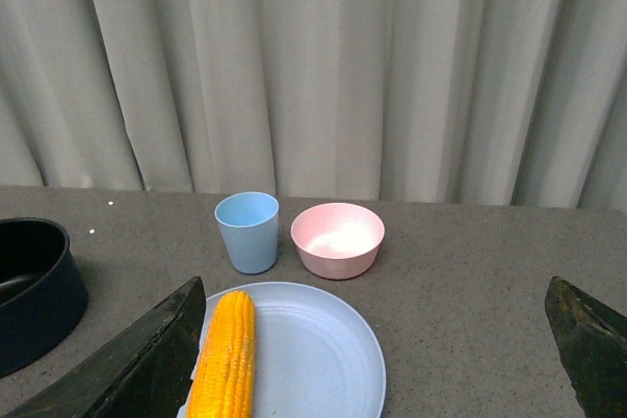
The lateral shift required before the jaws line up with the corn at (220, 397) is 3.8in to the left.
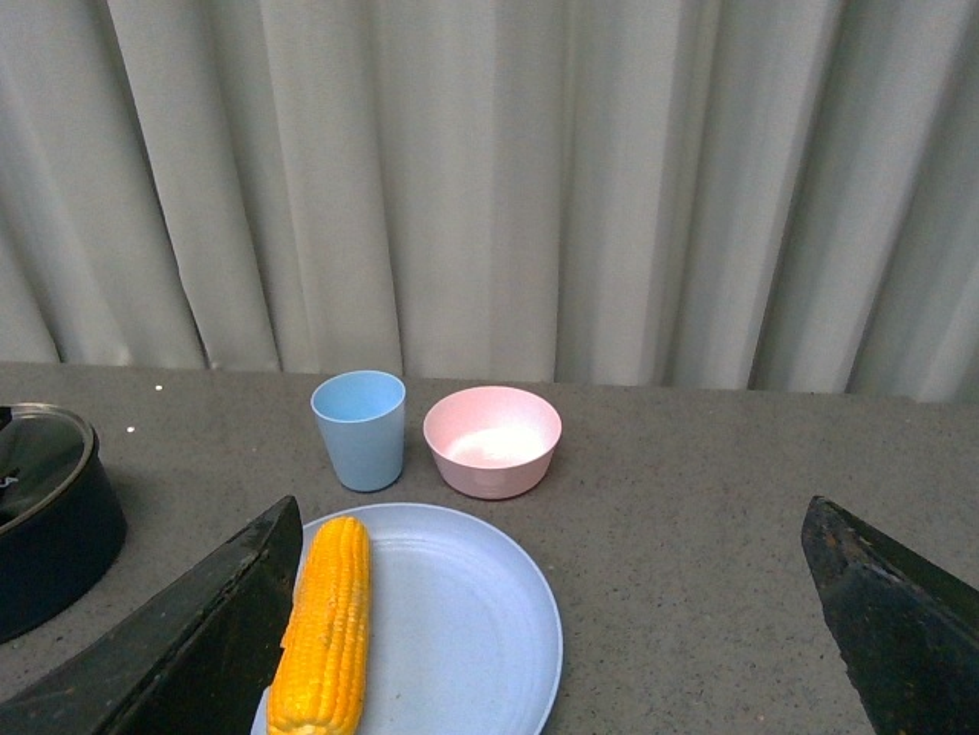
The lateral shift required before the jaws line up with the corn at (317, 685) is 3.9in to the left.
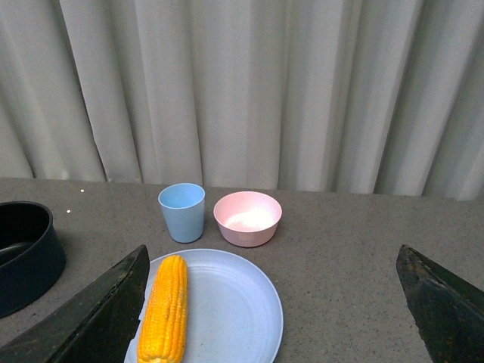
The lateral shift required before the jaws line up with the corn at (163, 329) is 3.7in to the left.
